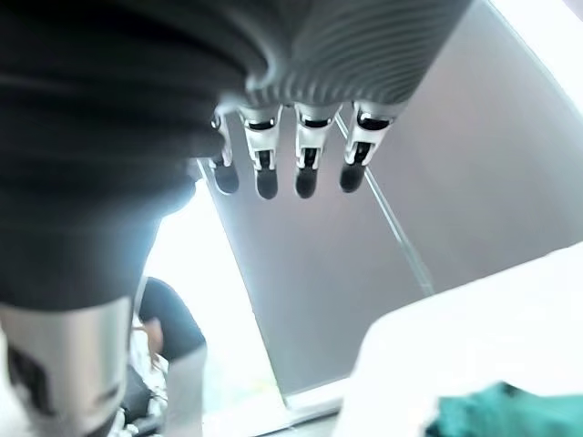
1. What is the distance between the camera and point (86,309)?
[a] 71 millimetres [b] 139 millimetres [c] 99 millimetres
c
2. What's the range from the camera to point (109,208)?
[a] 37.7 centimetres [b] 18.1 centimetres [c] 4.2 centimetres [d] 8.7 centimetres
d
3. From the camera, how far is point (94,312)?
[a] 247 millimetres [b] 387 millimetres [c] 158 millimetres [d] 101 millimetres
d
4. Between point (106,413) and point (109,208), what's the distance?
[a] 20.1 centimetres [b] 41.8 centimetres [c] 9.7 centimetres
c
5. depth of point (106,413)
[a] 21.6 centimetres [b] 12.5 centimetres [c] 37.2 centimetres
b
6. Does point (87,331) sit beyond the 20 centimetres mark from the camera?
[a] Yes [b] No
b
